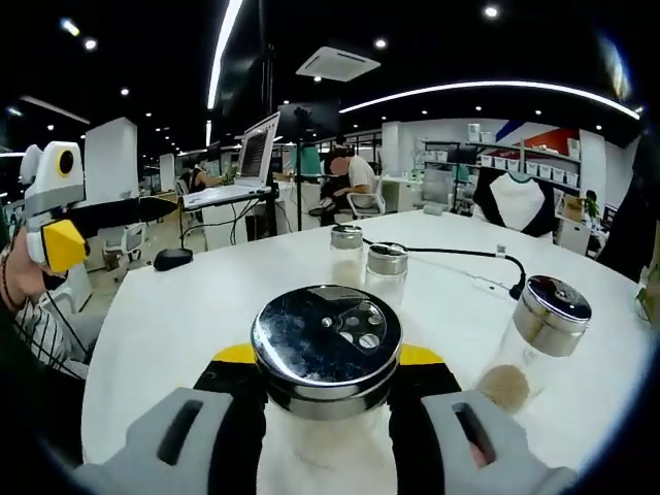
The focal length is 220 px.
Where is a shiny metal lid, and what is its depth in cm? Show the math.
Pixel: (344, 236)
Opposite edges: (331, 237), (361, 237)
Span in pixels = 361 - 331 = 30 px
True span: about 4.0 cm
Depth = focal length * true span / span in pixels = 220 * 4.0 / 30 = 29.3 cm
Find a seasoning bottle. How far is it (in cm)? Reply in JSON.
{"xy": [386, 258], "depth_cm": 21.3}
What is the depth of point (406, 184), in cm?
306.6
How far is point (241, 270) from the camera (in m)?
0.373
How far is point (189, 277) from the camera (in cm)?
34.0
